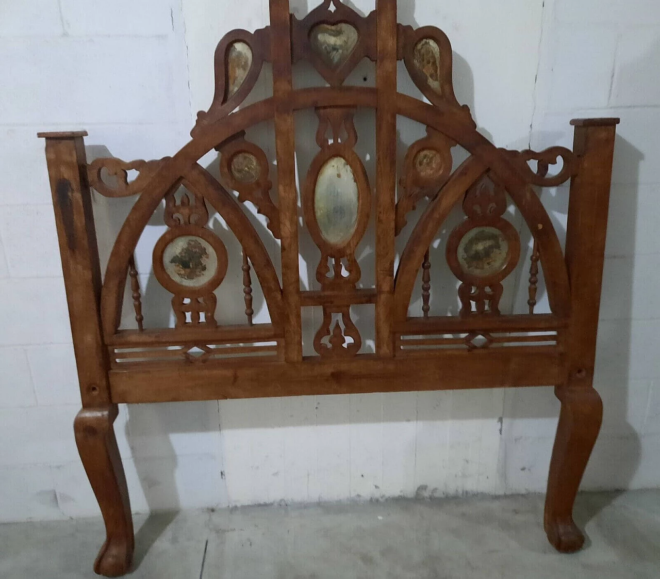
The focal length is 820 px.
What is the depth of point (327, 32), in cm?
216.5
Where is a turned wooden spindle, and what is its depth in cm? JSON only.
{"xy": [136, 292], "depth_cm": 226.7}
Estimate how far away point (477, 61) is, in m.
2.31
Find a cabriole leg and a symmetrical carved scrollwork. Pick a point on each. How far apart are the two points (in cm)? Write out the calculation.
Cabriole leg: at (106, 487), depth ≈ 232.4 cm
Symmetrical carved scrollwork: at (336, 220), depth ≈ 223.0 cm
Difference in the image plane ≈ 99.2 cm
Depth difference = 232.4 − 223.0 = 9.4 cm
Straight-line distance = √(difference in the image plane² + depth difference²) = √(99.2² + 9.4²) = 99.6 cm
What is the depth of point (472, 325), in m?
2.31
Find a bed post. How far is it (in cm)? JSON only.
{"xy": [580, 326], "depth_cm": 230.1}
